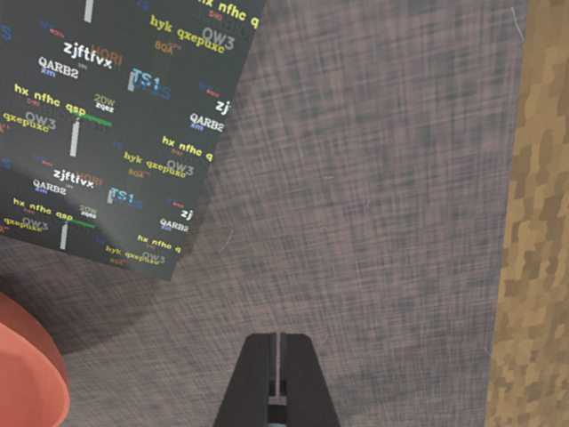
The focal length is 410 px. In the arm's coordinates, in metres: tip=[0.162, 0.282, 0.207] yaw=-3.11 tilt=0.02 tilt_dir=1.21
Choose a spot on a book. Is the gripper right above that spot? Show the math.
Book: pixel (114, 121)
Spot straight below the gripper: (282, 153)
Gap right in the image ≈ -0.079 m
Gap up in the image ≈ 0.020 m
Image right, in the arm's axes = (cos(yaw), sin(yaw)) = (cos(-3.11), sin(-3.11)) = (-1.000, -0.032)
Image up, in the arm's axes = (-sin(yaw), cos(yaw)) = (0.032, -1.000)
Move = gap right × image right + gap up × image up = -0.079 × (-1.000, -0.032) + 0.020 × (0.032, -1.000) = (0.080, -0.017) m
Target = tip + move = (0.162, 0.282) + (0.080, -0.017) = (0.242, 0.265) m
Distance to move = √(0.080² + (-0.017)²) = 0.082 m
Lined up (within 0.02 m)? 0.082 ≥ 0.02, so no
